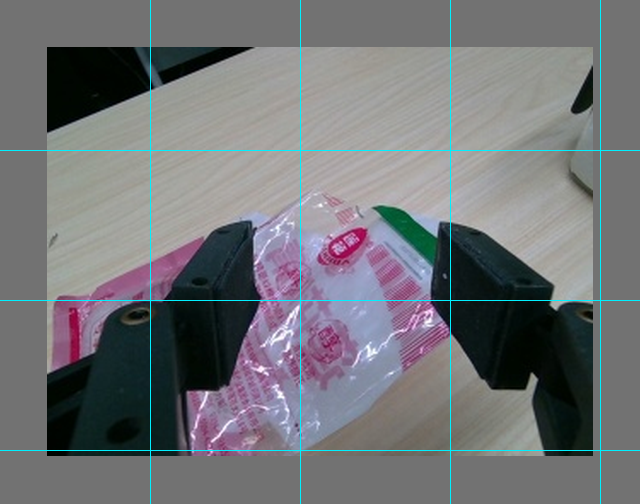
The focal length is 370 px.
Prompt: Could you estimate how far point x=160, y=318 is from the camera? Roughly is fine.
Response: It's 7 cm away.

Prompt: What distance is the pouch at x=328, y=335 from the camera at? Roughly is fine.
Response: 16 cm, roughly.

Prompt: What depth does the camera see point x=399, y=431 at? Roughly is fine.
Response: It's 17 cm away.

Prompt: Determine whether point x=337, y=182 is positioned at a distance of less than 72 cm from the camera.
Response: yes

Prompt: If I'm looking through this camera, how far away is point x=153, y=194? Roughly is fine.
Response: 32 cm, roughly.

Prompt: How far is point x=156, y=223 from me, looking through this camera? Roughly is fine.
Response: Depth: 29 cm.

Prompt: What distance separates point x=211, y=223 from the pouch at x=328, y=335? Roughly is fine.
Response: The distance is about 16 cm.

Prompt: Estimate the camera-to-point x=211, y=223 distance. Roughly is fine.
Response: Roughly 28 cm from the viewpoint.

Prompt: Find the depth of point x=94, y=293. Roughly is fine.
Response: Approximately 23 cm.

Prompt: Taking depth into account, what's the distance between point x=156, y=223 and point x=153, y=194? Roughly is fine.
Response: Roughly 4 cm in a straight line.

